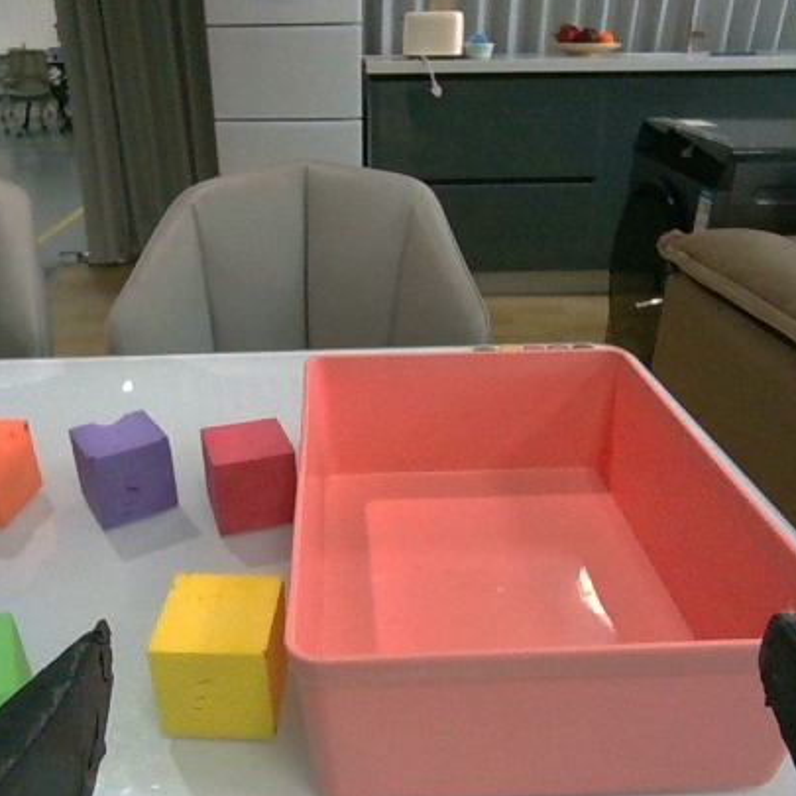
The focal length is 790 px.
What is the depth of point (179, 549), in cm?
56.7
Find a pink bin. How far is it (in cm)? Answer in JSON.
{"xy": [543, 578], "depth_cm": 52.3}
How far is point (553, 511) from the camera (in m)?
0.590
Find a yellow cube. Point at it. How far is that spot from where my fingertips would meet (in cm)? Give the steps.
Where the fingertips would meet: at (403, 641), depth ≈ 10.0 cm
Yellow cube: at (215, 651), depth ≈ 38.0 cm
Ahead = object depth − fingertip depth = 38.0 − 10.0 = 28.0 cm
Right of the fingertips ≈ -6.9 cm
Down from the fingertips ≈ 6.8 cm
Straight-line distance = √(ahead² + right² + down²) = √(28.0² + (-6.9)² + 6.8²) = 29.6 cm
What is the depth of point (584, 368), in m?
0.604
